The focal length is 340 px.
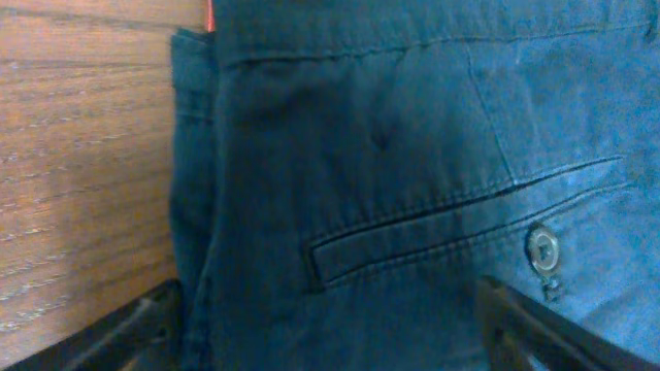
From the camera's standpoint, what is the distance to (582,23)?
0.583 feet

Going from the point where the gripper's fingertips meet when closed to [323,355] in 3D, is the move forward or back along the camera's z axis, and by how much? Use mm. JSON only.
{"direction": "forward", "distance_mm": 18}

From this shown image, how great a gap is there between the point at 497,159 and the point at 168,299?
13.9cm

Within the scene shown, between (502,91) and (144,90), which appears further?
(502,91)

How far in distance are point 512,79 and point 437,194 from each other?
0.244 feet

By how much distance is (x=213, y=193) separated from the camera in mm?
111

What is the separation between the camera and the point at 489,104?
153 mm

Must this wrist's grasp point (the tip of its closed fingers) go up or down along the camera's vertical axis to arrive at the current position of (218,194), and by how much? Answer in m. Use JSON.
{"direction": "up", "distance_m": 0.032}

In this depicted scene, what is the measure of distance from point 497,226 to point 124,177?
142 millimetres

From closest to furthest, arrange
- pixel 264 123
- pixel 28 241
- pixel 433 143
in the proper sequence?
1. pixel 28 241
2. pixel 264 123
3. pixel 433 143

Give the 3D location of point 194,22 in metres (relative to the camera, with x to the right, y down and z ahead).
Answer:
(-0.046, -0.056, 0.114)

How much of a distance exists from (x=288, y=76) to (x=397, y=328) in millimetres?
101

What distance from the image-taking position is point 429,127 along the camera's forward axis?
14.0cm

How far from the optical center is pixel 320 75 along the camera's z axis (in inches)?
5.07

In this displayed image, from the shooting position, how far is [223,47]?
0.382 ft

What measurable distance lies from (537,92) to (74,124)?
194 mm

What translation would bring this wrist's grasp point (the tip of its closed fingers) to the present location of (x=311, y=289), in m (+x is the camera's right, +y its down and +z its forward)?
(-0.005, 0.001, 0.020)

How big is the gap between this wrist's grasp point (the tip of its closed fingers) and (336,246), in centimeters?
2.8

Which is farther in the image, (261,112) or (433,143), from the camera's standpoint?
(433,143)

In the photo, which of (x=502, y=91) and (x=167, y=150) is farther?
(x=502, y=91)

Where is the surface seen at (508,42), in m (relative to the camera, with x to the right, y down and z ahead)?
(0.089, -0.069, 0.162)

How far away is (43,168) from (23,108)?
0.018 metres

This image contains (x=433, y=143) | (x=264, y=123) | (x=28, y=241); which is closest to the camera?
(x=28, y=241)

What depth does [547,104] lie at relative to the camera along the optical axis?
0.167 m

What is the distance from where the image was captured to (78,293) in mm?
91

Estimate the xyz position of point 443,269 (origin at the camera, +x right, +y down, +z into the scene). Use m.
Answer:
(0.045, 0.033, 0.130)

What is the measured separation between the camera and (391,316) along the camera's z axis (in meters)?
0.122
